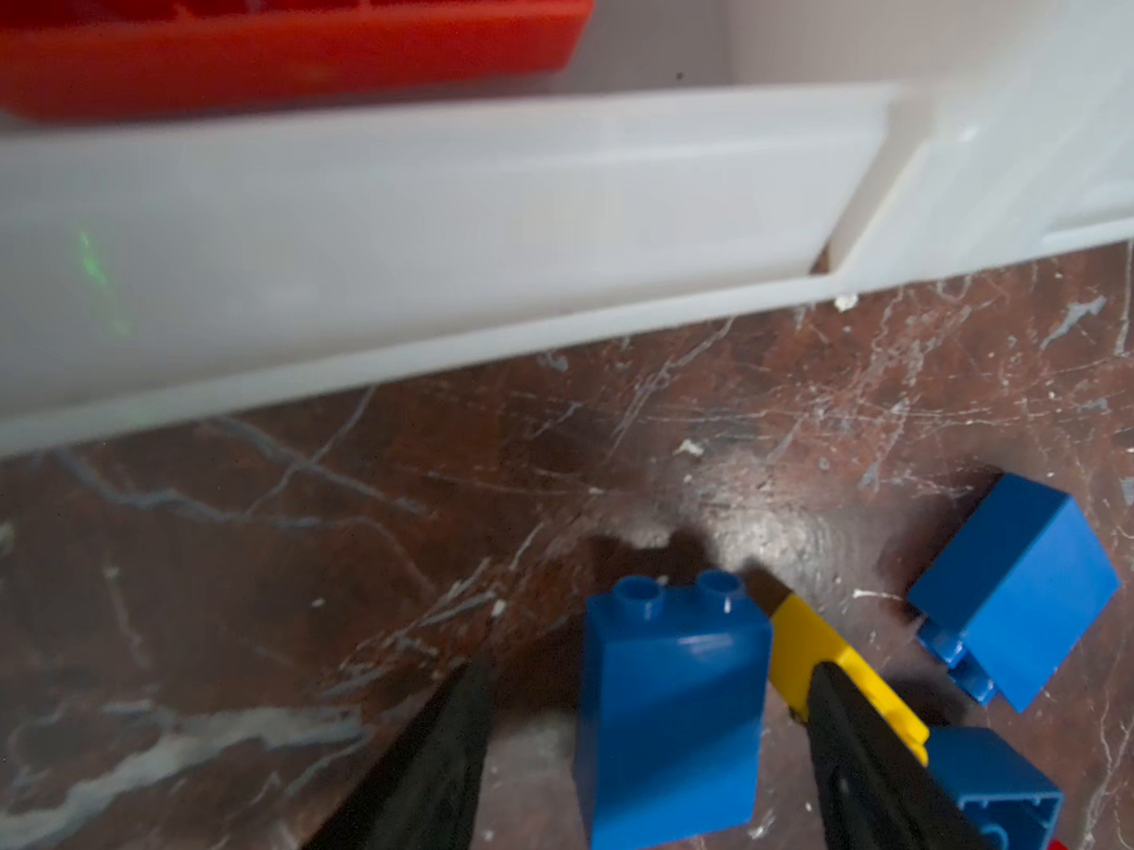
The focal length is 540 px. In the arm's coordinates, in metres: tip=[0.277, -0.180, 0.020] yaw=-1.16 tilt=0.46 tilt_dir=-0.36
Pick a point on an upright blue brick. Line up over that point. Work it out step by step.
Upright blue brick: at (673, 706)
Where the gripper would land: (646, 691)
Gap right in the image ≈ 0.004 m
Gap up in the image ≈ -0.001 m
Image right, in the arm's axes = (cos(yaw), sin(yaw)) = (cos(-1.16), sin(-1.16)) = (0.399, -0.917)
Image up, in the arm's axes = (-sin(yaw), cos(yaw)) = (0.917, 0.399)
Move = gap right * image right + gap up * image up = 0.004 * (0.399, -0.917) + (-0.001) * (0.917, 0.399) = (0.001, -0.004) m
Target = tip + move = (0.277, -0.180) + (0.001, -0.004) = (0.278, -0.184) m
Length of the move = sqrt(0.001^2 + (-0.004)^2) = 0.004 m
Lined up before moving (within 0.02 m)? 0.004 < 0.02, so yes
